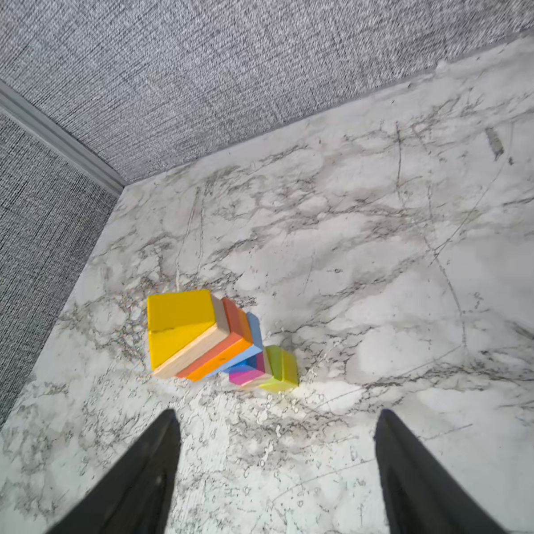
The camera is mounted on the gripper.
[request] Along the gripper's axis, how far is the orange slab at (220, 354) ahead of the jaws? Give it in m. Just the number.
[reply] 0.104
[request] left or right of the jaws: the orange slab at (220, 354)
[reply] left
